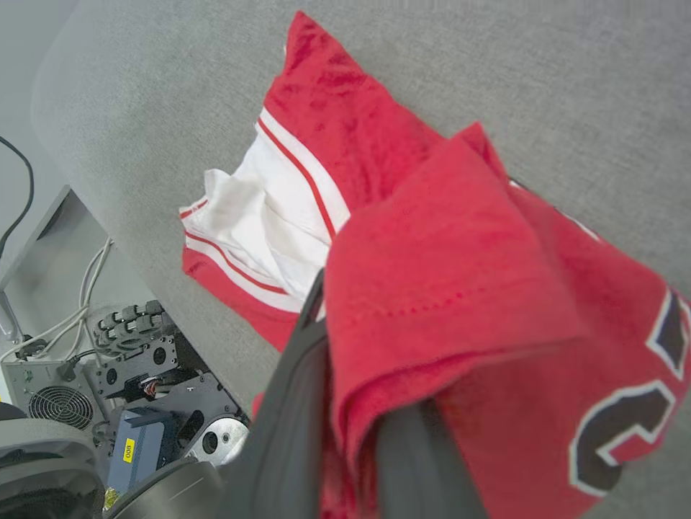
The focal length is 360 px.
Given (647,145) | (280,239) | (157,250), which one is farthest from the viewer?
(157,250)

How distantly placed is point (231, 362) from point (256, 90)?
0.195m

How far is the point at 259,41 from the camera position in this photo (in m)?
0.267

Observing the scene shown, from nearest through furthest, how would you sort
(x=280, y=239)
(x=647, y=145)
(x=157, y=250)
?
(x=647, y=145)
(x=280, y=239)
(x=157, y=250)

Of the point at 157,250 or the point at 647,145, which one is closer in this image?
the point at 647,145

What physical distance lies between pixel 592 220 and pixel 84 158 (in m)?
0.428

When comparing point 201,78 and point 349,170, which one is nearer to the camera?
point 349,170

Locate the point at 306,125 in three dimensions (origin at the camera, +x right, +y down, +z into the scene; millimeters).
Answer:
(-24, -82, 211)

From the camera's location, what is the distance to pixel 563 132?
16.7 cm

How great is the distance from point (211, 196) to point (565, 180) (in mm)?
204

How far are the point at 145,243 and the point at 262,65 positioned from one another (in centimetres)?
16.8

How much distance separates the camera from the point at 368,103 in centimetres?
20.3

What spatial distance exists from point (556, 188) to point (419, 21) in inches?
5.30

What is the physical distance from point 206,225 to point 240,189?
0.112ft

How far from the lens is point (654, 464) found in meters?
0.135

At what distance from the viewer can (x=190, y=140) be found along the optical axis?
27.9 cm

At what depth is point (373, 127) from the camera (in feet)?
0.656

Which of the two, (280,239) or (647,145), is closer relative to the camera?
(647,145)

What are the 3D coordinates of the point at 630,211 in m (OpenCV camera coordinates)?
(0.124, -0.021, 0.151)

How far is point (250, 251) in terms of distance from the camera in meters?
0.219

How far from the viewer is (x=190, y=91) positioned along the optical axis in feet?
0.948

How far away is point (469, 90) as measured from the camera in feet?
0.623

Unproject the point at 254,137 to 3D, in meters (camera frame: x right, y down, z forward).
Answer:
(-0.065, -0.088, 0.249)
